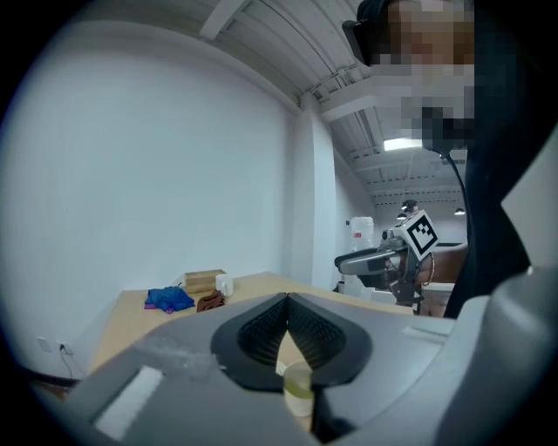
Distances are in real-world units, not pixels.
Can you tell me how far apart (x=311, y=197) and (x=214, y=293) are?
1039 millimetres

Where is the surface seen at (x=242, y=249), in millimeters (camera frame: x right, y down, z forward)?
(-273, 178, 905)

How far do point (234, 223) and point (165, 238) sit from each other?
43.2 cm

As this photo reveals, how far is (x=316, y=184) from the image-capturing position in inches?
46.03

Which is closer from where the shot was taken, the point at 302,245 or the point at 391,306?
the point at 391,306

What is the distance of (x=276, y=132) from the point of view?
1127 millimetres

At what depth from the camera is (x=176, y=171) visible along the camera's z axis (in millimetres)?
594

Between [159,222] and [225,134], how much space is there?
0.711 meters

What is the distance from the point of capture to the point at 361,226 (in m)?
1.186

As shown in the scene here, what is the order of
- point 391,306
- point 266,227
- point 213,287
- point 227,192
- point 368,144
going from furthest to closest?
point 368,144
point 266,227
point 227,192
point 213,287
point 391,306

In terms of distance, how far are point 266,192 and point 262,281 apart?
0.685 meters

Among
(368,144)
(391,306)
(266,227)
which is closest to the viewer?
(391,306)

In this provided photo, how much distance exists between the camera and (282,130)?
1180 millimetres

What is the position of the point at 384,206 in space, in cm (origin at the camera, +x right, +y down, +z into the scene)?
(327.3, -56.7, 356.1)

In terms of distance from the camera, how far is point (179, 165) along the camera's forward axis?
1.974ft

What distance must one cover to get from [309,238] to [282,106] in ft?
4.789

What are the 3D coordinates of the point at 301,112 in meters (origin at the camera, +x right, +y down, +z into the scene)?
(0.234, -1.320, 1.267)

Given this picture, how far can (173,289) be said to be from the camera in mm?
443

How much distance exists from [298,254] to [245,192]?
72.8cm

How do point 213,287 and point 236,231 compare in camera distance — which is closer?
point 213,287

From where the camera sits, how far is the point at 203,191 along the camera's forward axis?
2.334 ft

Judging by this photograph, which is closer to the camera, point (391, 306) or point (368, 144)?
point (391, 306)

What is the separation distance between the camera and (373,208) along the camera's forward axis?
3.813 metres
